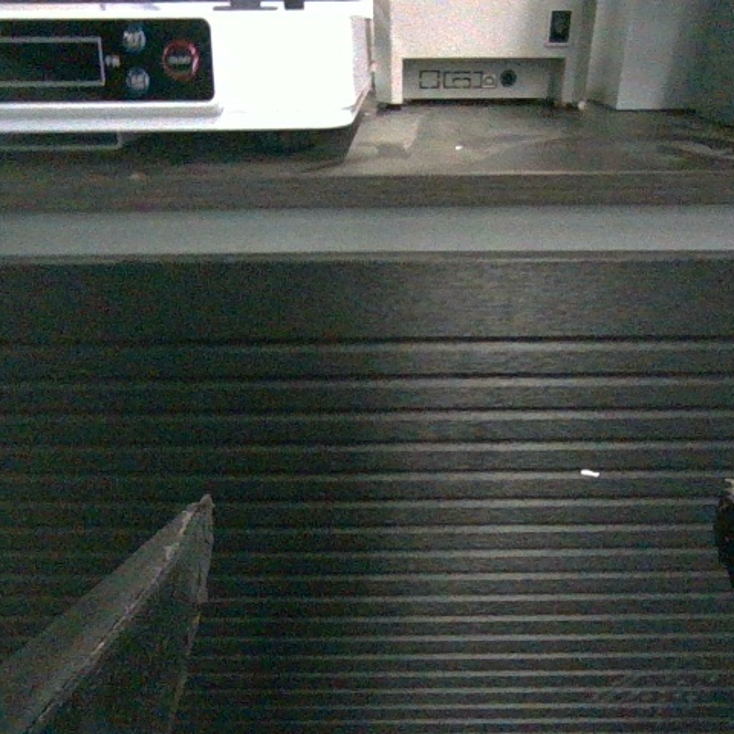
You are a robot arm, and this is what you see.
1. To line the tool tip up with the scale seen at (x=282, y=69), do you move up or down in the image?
up
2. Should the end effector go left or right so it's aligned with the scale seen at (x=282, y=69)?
left
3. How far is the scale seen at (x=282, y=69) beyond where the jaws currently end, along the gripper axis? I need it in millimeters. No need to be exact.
approximately 253 millimeters
